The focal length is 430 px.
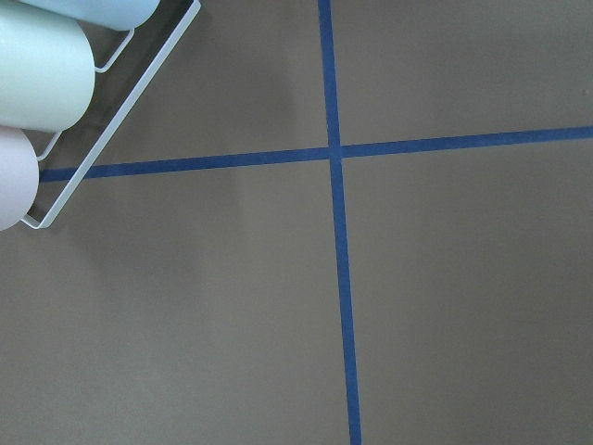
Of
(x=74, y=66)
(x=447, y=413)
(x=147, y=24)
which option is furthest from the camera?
(x=447, y=413)

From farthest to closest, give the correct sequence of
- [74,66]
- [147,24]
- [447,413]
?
[447,413] > [147,24] > [74,66]

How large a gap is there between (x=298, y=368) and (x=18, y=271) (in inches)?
10.09

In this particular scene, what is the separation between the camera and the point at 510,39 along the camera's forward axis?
1.140ft

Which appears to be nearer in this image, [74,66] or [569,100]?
[74,66]

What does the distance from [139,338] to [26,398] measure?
0.117m

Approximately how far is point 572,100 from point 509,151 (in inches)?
2.56

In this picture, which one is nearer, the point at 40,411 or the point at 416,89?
the point at 416,89

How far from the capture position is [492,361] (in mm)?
369

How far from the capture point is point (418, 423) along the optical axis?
0.375m

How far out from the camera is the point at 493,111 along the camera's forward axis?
0.352 m

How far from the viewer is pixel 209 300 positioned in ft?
1.211

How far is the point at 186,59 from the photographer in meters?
0.353

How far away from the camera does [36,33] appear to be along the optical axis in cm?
23.5

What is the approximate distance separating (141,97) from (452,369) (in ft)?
1.146

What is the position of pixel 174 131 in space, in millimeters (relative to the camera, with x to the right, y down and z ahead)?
(-101, -78, 358)

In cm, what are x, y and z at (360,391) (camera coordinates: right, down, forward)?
(5.6, 14.5, 37.3)

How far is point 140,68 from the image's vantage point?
0.353 meters

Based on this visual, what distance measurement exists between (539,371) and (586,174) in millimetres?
171

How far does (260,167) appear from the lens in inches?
14.14

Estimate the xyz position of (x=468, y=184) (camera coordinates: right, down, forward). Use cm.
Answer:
(14.3, -3.3, 35.8)

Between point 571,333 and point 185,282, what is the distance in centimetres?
33.2
